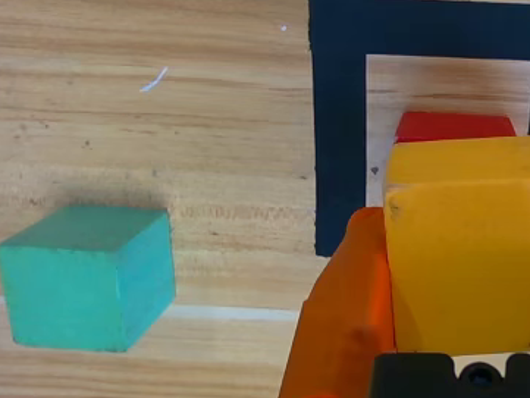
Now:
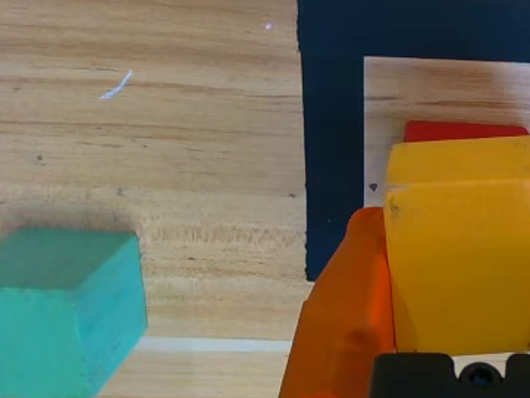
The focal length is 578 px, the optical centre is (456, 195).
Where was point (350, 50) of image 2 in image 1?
[354, 49]
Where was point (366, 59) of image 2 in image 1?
[368, 57]
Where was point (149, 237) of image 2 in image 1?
[178, 213]
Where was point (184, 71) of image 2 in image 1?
[211, 67]
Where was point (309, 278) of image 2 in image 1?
[318, 253]
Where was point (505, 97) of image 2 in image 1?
[491, 90]
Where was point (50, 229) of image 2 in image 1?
[94, 206]
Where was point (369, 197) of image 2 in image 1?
[371, 180]
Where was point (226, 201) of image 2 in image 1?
[246, 182]
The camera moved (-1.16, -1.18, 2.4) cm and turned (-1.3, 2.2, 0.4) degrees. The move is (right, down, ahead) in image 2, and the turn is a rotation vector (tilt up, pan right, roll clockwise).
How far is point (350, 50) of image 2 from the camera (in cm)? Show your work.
Match in image 1: (354, 49)
Lens distortion: small
Without the rotation = (354, 49) rotated by (1.3, -2.2, -0.4) degrees = (329, 35)
Parallax in x = 329 - 350 = -21 px
Pixels from centre = 329 - 456 = -127 px
Depth = (focal length * move right - pixels from centre * move ahead) / parallax = (578 * (-1.16) - (-127) * 2.4) / (-21) = (-670.48 - (-304.8)) / (-21) = -365.68 / (-21) = 17.4 cm
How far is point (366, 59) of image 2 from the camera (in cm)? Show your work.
Match in image 1: (368, 57)
Lens distortion: small
Without the rotation = (368, 57) rotated by (1.3, -2.2, -0.4) degrees = (344, 43)
Parallax in x = 344 - 366 = -22 px
Pixels from centre = 344 - 456 = -112 px
Depth = (focal length * move right - pixels from centre * move ahead) / parallax = (578 * (-1.16) - (-112) * 2.4) / (-22) = (-670.48 - (-268.8)) / (-22) = -401.68 / (-22) = 18.3 cm
